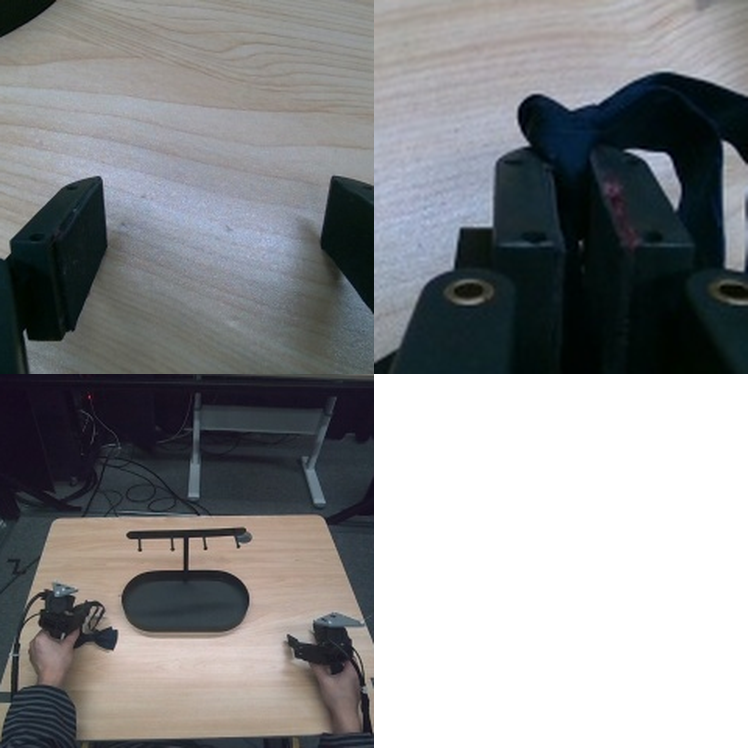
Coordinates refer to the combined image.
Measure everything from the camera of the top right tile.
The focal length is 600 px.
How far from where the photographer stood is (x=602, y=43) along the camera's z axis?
15.7 centimetres

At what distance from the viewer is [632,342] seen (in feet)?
0.266

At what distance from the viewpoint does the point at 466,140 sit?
5.60 inches

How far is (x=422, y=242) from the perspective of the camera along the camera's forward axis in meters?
0.132

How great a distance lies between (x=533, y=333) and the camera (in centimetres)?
7.9

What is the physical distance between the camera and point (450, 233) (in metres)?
0.133

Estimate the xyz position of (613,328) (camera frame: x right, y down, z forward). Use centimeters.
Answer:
(0.7, 1.9, 8.2)

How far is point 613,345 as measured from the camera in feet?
0.270

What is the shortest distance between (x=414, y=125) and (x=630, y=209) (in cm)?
7.4

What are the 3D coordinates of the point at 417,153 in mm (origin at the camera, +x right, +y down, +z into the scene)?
(-34, -8, 140)

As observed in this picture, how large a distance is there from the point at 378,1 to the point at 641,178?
0.099m

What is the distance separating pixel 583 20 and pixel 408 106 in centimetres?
5.2

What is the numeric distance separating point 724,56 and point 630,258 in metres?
0.098

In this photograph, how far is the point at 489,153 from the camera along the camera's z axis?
0.464ft

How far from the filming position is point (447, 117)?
14.4 centimetres

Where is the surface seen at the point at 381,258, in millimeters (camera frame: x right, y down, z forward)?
(-40, 16, 129)
